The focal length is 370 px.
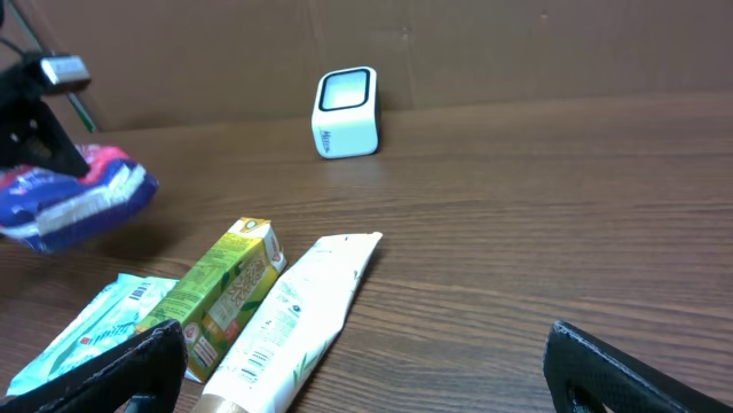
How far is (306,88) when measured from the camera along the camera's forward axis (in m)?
0.679

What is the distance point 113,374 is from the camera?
7.0 centimetres

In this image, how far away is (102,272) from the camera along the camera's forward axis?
42.8cm

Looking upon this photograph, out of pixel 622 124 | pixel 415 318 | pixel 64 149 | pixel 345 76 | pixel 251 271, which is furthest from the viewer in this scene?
pixel 345 76

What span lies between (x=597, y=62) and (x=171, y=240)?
61.5cm

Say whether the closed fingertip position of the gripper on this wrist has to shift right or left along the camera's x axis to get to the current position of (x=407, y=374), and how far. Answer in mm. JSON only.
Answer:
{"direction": "right", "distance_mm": 31}

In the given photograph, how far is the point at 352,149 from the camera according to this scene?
524 millimetres

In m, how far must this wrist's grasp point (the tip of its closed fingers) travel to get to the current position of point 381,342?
0.200

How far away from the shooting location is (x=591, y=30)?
0.494m

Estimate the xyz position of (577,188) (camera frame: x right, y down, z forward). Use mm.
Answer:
(221, -17, 380)

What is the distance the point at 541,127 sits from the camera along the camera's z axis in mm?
497

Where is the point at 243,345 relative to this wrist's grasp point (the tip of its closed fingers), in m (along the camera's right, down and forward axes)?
(-0.080, 0.059, 0.153)

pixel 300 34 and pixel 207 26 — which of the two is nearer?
pixel 300 34

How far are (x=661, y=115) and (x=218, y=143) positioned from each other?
680 millimetres

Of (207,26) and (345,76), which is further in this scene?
(207,26)

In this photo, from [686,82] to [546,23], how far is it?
0.202m

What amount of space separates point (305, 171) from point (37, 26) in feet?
2.489

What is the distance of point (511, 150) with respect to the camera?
464 mm

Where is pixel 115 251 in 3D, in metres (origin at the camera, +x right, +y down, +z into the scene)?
(-0.309, 0.058, 0.458)

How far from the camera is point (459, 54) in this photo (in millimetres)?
563

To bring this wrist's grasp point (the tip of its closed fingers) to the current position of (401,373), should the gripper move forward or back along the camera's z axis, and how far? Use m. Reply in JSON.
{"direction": "forward", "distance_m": 0.164}

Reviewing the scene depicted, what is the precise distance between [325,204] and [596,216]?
283 millimetres

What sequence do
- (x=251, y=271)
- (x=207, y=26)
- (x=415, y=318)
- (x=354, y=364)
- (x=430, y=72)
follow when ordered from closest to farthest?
(x=354, y=364), (x=415, y=318), (x=251, y=271), (x=430, y=72), (x=207, y=26)

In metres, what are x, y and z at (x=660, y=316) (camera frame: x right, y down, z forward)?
(0.206, 0.077, 0.254)

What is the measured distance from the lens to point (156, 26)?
27.71 inches

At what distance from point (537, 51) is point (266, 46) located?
0.444m
